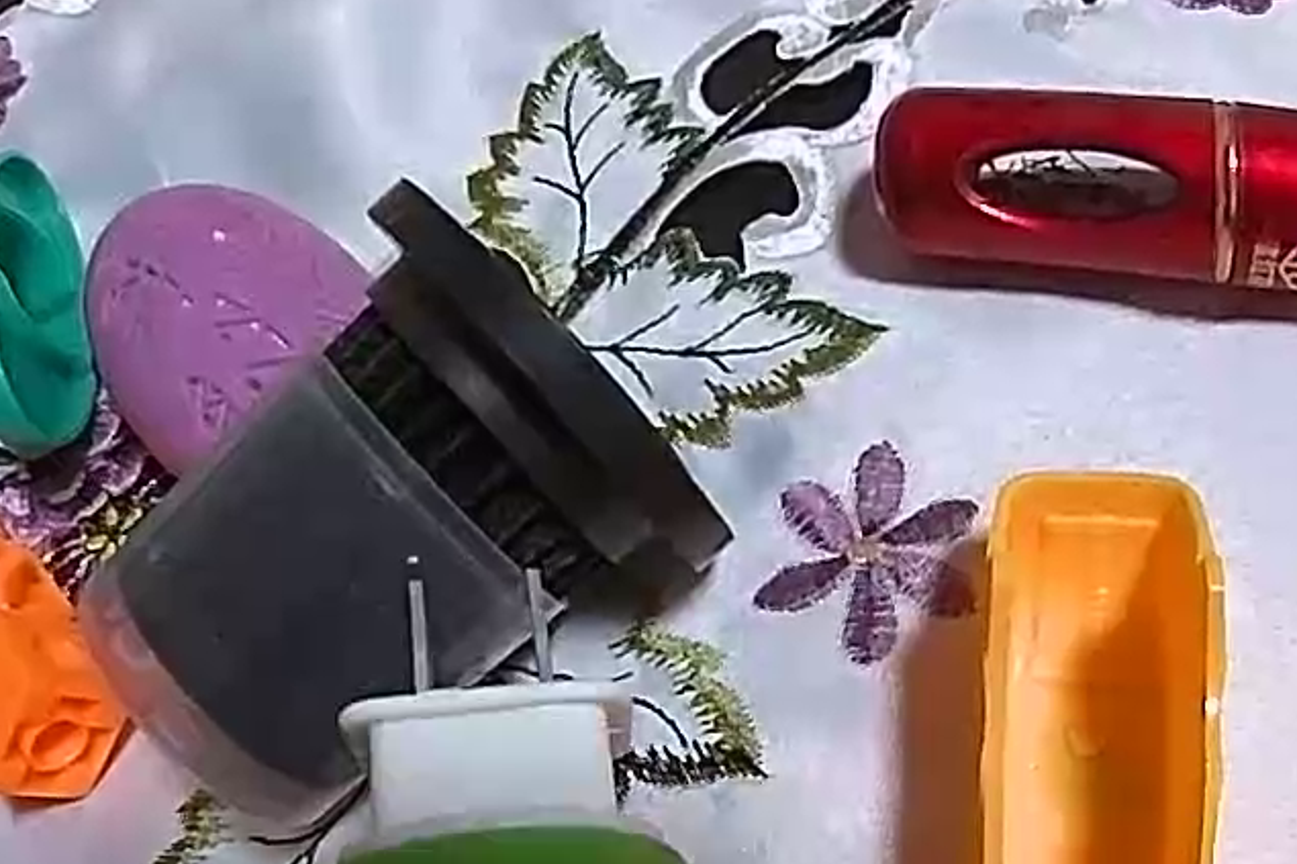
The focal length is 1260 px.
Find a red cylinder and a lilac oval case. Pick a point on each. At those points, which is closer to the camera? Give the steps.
Red cylinder: pixel (1273, 201), depth ≈ 13.4 cm
Lilac oval case: pixel (219, 293), depth ≈ 17.7 cm
Compare the depths: 13.4 < 17.7
Closer: red cylinder
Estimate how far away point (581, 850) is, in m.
0.104
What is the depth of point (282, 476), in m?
0.135
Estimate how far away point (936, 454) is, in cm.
15.8
